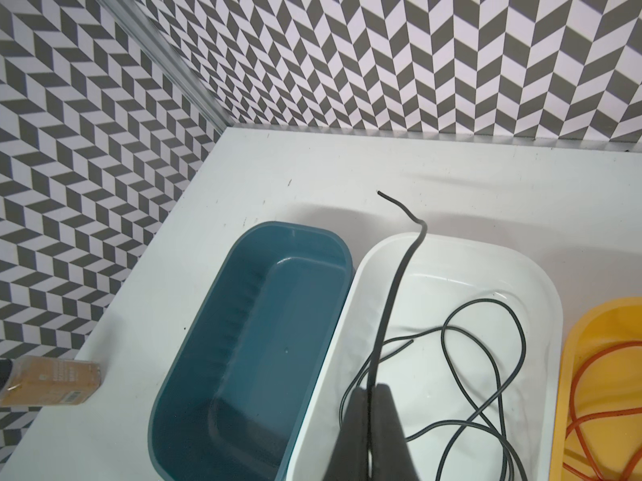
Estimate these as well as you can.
1. What distance is point (447, 56) from the camera at, in centimeters? A rough figure will do. Say it as you would aloud.
Thirty-one centimetres
2. the depth at point (478, 178), in centimeters? A rough figure will do. Say it as you would aloud.
Thirty-two centimetres
3. Work out whether point (83, 112) or point (111, 400) is the more distant one.
Point (83, 112)
4. Tell me the depth offset from point (388, 243) to point (306, 182). In centimeters, please. A rough figure will do. Say it as you would aloud.
Eighteen centimetres
5. I'd like to know the distance between point (489, 266) and point (83, 112). In centimeters, please. A rough figure will do. Say it as you would aloud.
Sixty-three centimetres
